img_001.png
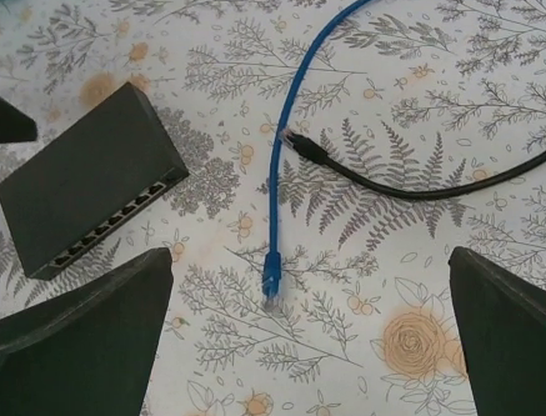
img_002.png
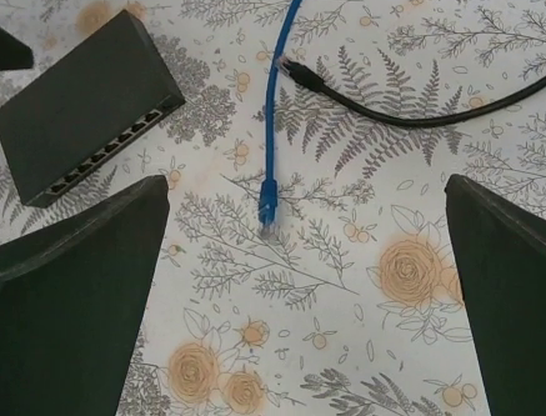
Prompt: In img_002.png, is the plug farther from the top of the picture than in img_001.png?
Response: No.

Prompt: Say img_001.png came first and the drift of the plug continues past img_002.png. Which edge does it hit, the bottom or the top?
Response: The top.

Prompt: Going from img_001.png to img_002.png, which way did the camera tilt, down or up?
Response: Down.

